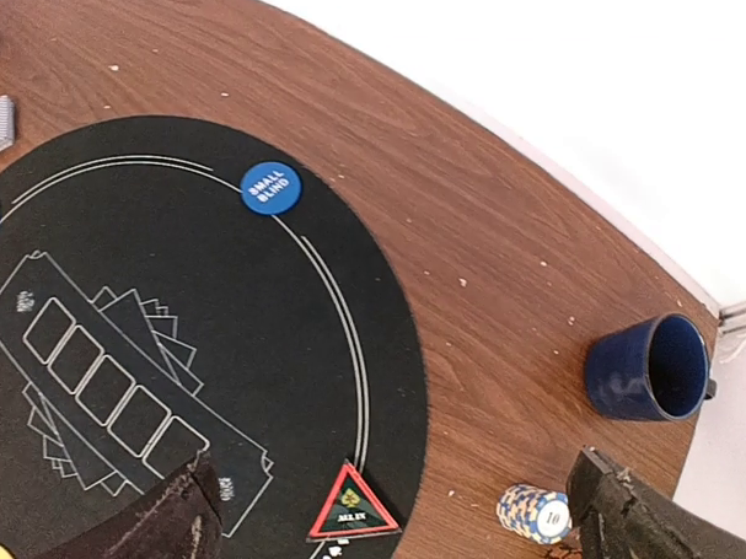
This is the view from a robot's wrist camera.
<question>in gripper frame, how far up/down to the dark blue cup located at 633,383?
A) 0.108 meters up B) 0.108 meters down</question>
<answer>B)</answer>
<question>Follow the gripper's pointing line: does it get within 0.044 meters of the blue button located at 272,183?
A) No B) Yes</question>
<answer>A)</answer>
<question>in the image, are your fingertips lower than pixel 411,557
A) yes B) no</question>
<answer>B)</answer>
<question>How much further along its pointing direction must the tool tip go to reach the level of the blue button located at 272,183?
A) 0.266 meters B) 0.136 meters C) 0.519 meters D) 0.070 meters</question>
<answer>A)</answer>
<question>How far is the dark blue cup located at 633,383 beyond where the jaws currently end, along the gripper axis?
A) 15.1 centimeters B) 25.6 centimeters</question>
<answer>A)</answer>
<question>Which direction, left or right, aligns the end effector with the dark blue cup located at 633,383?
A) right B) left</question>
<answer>A)</answer>
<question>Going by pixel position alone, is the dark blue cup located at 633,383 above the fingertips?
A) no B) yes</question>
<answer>B)</answer>
